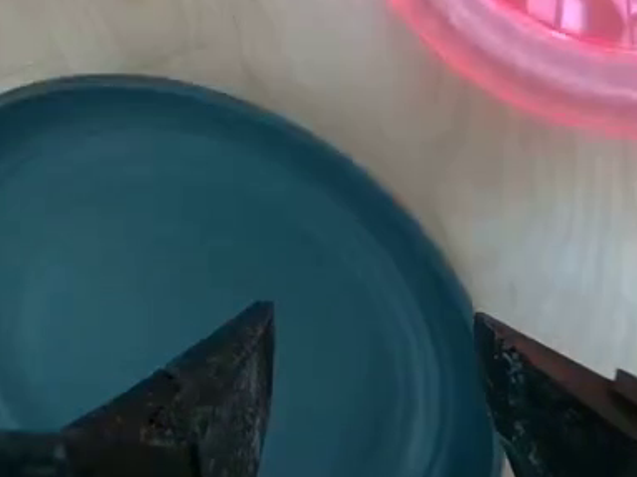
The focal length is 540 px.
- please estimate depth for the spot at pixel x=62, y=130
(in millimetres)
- It's roughly 154 mm from the lens.
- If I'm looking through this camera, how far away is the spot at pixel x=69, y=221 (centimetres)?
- It's 16.6 cm away.
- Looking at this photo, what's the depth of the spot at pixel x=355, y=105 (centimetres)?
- I'd say 14.1 cm.
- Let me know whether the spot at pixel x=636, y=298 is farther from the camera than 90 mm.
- Yes.
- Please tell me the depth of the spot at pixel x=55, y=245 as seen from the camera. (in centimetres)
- About 17.0 cm.
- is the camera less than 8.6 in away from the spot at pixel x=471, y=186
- Yes.
